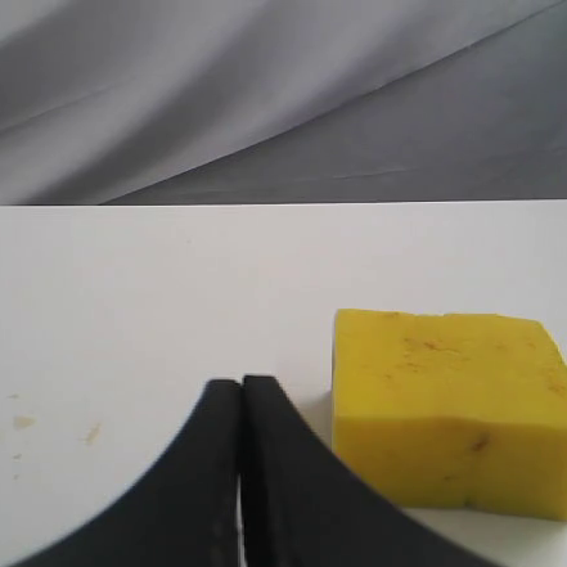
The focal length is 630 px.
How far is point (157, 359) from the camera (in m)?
0.46
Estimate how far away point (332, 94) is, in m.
1.07
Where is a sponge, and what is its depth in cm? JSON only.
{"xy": [457, 406], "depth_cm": 30.8}
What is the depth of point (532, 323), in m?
0.37
